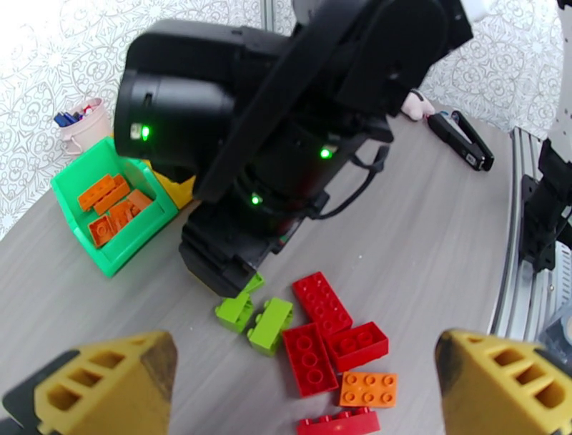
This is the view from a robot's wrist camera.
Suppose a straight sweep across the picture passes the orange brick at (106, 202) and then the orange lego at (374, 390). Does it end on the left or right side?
right
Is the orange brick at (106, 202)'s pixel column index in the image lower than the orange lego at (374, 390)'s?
yes
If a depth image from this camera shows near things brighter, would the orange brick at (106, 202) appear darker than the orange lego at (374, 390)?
yes
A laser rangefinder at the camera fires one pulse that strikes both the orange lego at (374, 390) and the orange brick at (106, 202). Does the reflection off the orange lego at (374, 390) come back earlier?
yes
